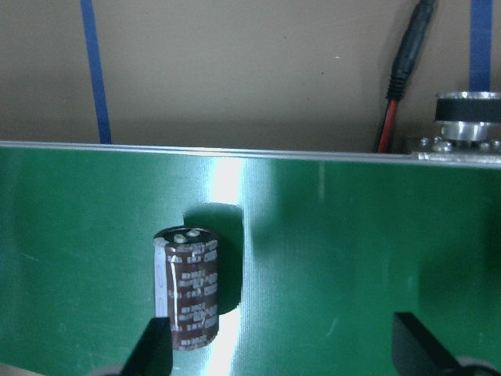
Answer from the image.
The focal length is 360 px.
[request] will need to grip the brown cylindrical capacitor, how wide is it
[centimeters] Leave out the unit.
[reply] 2.3
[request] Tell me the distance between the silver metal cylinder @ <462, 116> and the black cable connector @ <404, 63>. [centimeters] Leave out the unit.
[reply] 5.0
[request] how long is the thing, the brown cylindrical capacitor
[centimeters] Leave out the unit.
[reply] 5.7
